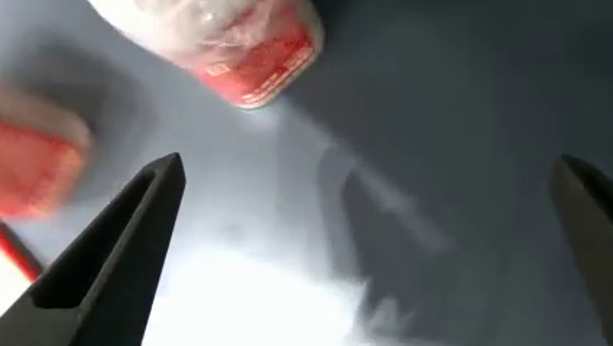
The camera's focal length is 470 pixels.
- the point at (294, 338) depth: 8.0 inches.
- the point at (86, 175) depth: 9.3 inches.
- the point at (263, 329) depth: 8.1 inches.
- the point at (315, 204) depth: 8.2 inches.
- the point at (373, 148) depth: 8.1 inches.
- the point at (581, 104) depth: 7.5 inches.
